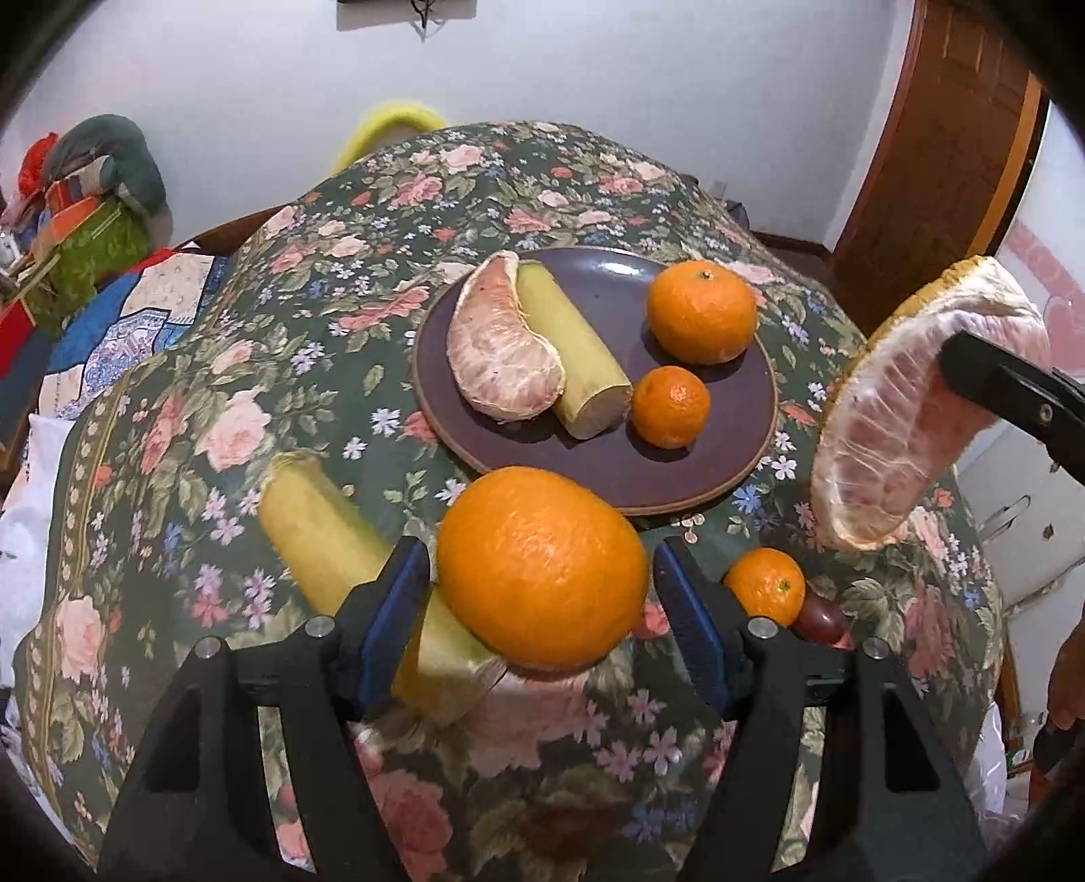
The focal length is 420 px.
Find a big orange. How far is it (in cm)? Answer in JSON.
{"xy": [542, 566], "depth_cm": 9.7}
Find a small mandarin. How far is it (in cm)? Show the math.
Position in the image: (671, 405)
Edge pixels: (656, 447), (682, 368)
Apparent size = √((682 − 656)² + (447 − 368)²) = 83 px
Actual size ≈ 3.7 cm
Distance = focal length × actual size / apparent size = 420 × 3.7 / 83 = 18.7 cm
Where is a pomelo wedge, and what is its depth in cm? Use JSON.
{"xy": [502, 359], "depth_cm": 17.9}
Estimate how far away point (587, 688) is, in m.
0.12
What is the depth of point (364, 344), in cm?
21.5
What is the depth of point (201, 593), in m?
0.11
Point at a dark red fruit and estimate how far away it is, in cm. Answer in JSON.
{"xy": [821, 621], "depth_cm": 12.6}
